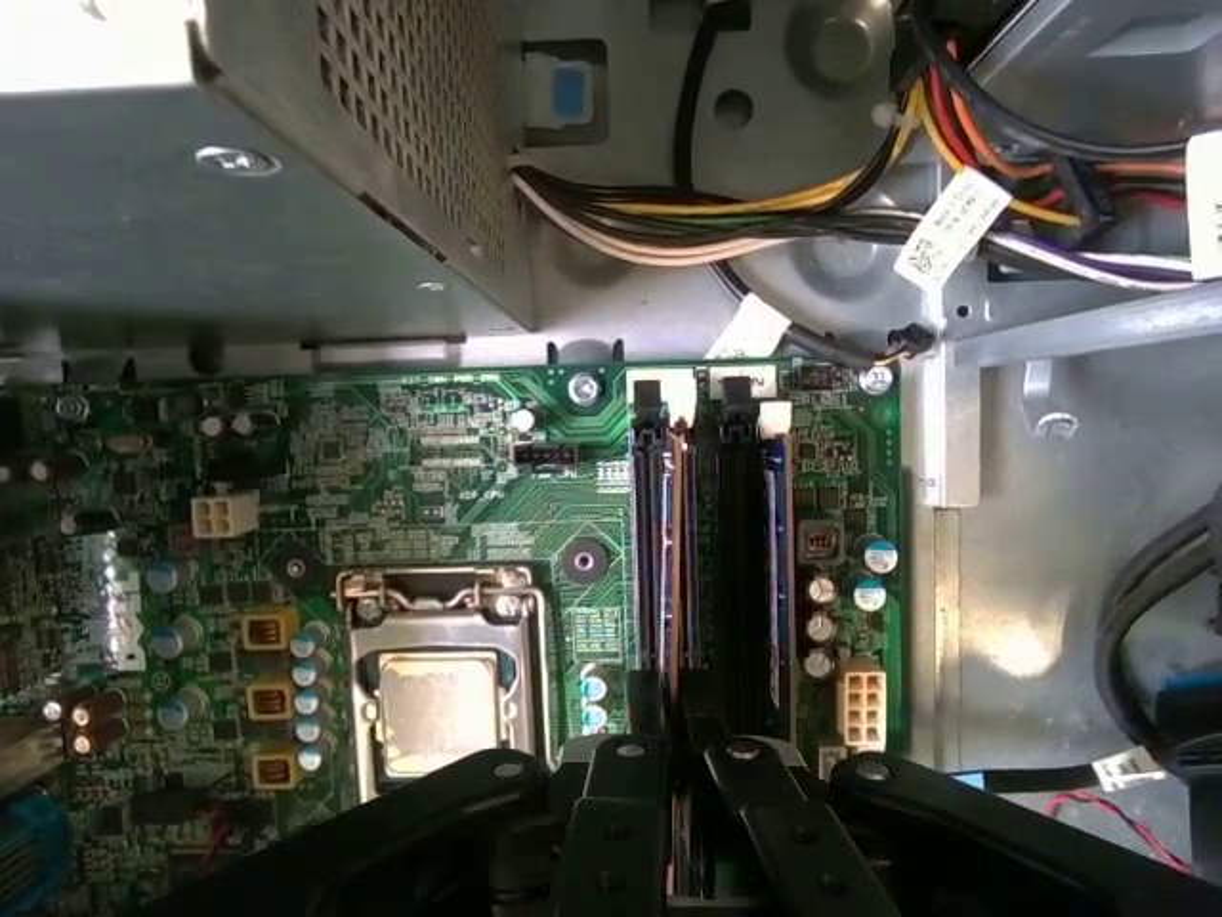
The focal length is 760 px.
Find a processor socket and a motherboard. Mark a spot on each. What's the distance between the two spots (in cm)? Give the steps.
Processor socket: at (447, 640), depth ≈ 19.0 cm
Motherboard: at (291, 593), depth ≈ 19.5 cm
Offset in the image plane ≈ 4.3 cm
Depth offset = 19.5 - 19.0 = 0.5 cm
Straight-line distance = √(offset in the image plane² + depth offset²) = √(4.3² + 0.5²) = 4.3 cm
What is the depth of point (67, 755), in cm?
20.0
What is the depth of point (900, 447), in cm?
18.8
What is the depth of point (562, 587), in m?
0.19
